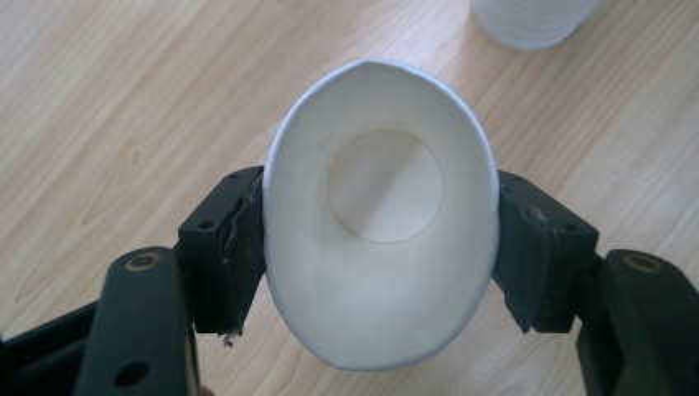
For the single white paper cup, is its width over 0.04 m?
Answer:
yes
